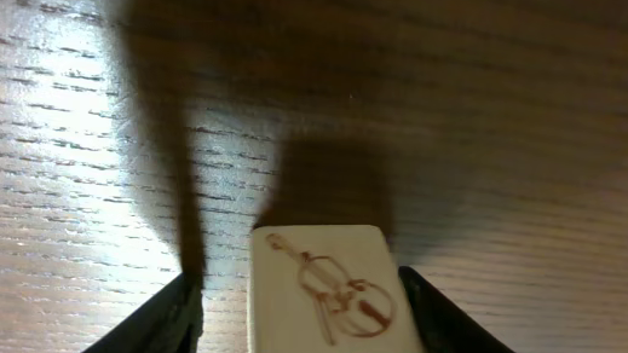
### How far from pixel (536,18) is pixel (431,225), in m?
0.049 meters

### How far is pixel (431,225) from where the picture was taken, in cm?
9.5 centimeters

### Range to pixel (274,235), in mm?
84 millimeters

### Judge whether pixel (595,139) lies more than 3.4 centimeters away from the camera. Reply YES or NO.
YES

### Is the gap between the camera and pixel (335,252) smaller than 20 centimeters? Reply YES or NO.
YES

